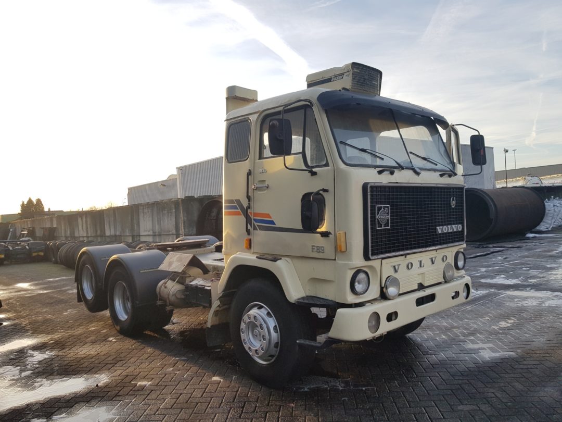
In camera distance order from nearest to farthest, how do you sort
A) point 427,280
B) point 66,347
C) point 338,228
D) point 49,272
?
point 338,228 → point 427,280 → point 66,347 → point 49,272

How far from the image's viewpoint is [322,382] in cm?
470

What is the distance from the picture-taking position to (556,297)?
7832 mm

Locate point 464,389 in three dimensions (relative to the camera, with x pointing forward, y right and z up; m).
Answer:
(4.32, 1.81, -1.76)

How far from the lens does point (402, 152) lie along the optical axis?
4727mm

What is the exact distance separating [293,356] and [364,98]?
269 cm

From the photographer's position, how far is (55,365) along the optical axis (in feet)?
18.4

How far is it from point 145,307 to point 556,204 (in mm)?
22808

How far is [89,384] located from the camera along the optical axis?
16.2 ft

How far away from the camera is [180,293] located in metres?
6.09

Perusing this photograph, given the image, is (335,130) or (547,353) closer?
(335,130)

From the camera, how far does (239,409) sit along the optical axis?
4.14 metres

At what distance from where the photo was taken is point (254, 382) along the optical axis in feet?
15.6

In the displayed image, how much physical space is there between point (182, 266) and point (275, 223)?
7.04 ft

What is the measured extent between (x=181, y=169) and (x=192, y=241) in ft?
109

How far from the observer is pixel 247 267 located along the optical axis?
4.98m

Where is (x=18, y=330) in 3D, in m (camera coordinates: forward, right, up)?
(7.70, -4.63, -2.10)

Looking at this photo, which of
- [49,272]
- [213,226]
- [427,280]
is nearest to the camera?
[427,280]

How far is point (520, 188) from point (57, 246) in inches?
860

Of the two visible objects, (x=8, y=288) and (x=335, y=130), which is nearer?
(x=335, y=130)

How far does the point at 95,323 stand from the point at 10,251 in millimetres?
17360

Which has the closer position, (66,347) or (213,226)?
(66,347)

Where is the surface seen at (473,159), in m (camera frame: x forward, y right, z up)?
(5.65, 2.49, 0.66)
